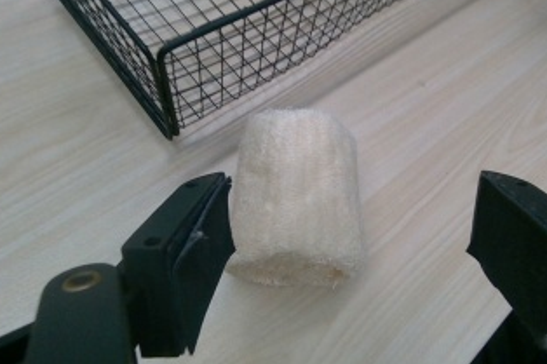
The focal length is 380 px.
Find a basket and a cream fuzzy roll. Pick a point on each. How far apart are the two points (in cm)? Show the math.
Basket: pixel (199, 28), depth: about 16.0 cm
Cream fuzzy roll: pixel (295, 209), depth: about 16.0 cm
Gap in the image plane: about 8.7 cm
Depth gap = 16.0 - 16.0 = 0.0 cm
Straight-line distance = sqrt(gap in the image plane^2 + depth gap^2) = sqrt(8.7^2 + 0.0^2) = 8.7 cm
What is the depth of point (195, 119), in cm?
23.6
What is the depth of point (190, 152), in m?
0.227
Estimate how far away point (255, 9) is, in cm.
17.2
